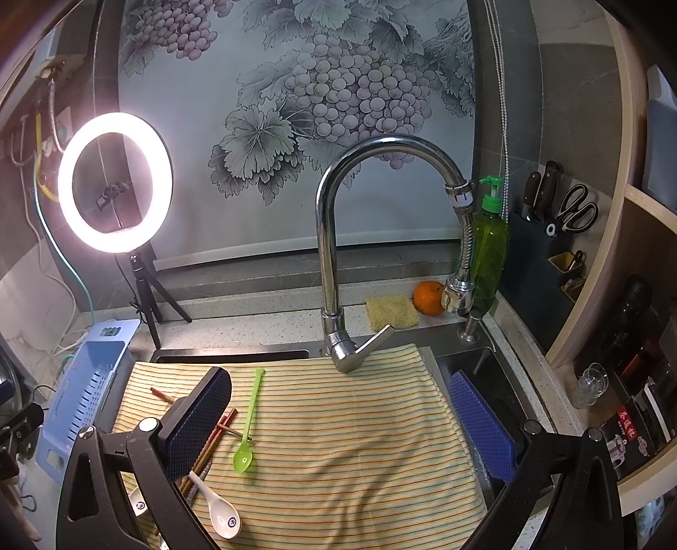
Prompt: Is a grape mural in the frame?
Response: yep

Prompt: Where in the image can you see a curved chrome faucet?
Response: (x=328, y=254)

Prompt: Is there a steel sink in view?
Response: yep

